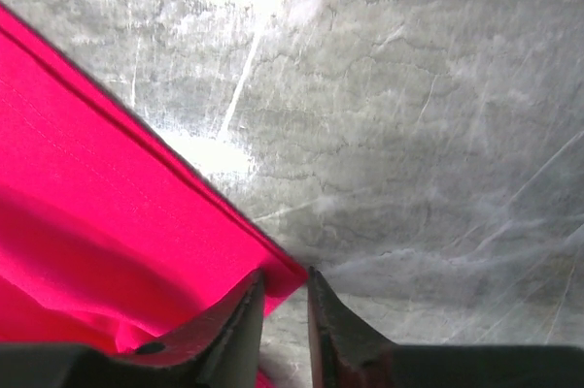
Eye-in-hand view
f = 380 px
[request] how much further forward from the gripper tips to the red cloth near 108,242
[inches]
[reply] 0.5 inches.
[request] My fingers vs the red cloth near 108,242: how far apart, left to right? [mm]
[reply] 72 millimetres to the left.
